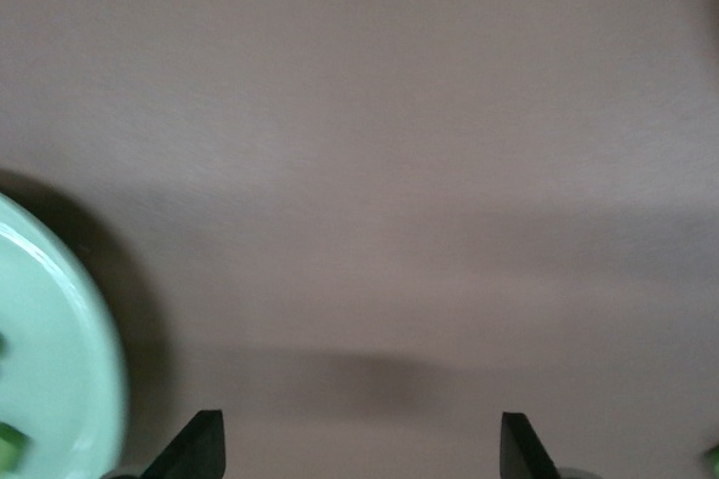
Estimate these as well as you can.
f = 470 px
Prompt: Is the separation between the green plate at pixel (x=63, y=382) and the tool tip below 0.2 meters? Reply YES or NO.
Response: YES

